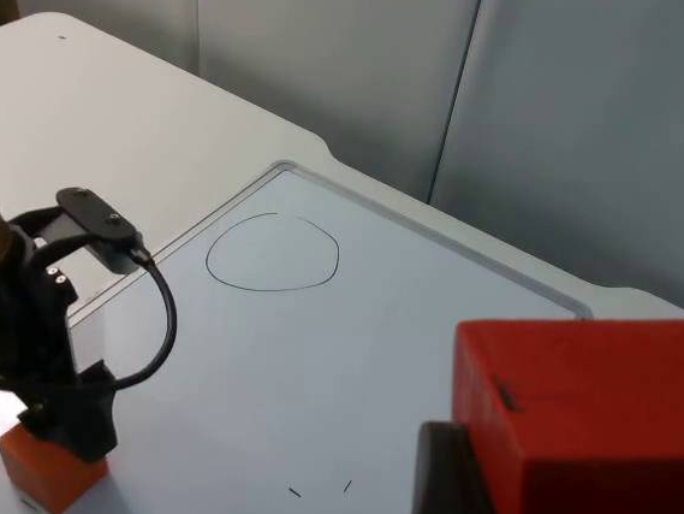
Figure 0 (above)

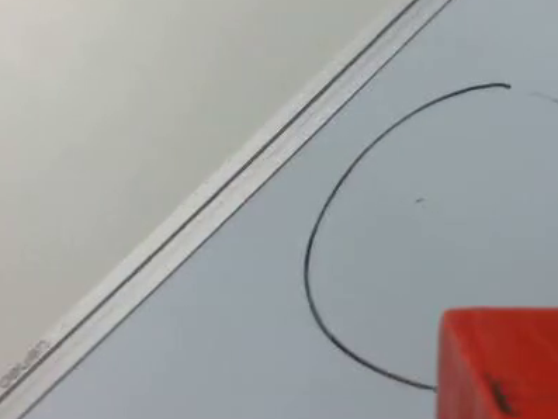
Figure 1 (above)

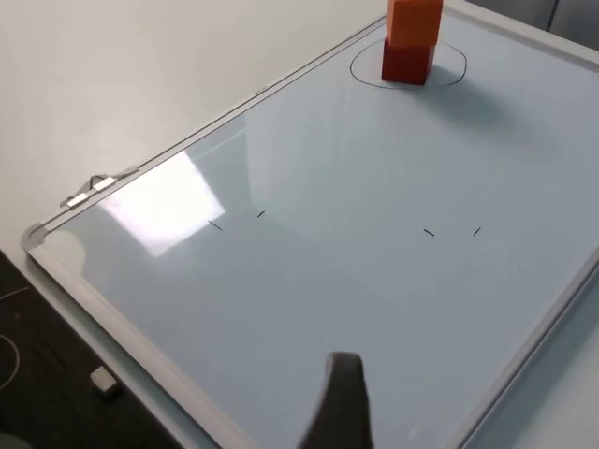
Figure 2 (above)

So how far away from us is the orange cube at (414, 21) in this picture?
Looks like 0.579 m.
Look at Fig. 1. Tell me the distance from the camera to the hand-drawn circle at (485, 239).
Roughly 0.332 m from the viewpoint.
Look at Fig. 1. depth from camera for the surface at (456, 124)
Approximately 0.349 m.
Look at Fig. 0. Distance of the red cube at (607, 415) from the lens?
Around 0.086 m.
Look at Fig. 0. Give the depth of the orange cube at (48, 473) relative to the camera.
It's 0.487 m away.
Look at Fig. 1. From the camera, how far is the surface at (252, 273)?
0.333 m from the camera.
